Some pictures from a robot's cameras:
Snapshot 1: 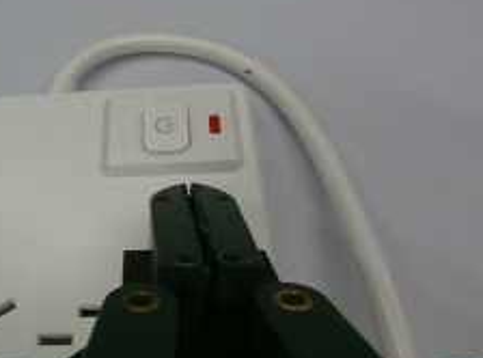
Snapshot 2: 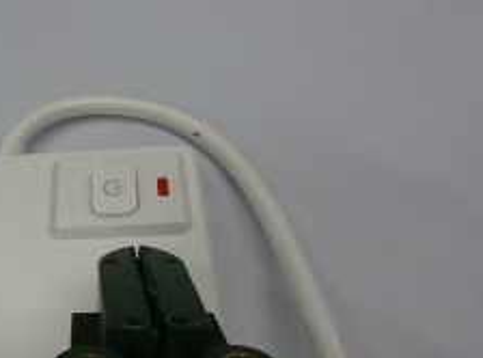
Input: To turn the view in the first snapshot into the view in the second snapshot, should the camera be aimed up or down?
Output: up
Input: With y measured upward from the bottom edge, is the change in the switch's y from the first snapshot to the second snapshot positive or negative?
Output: negative
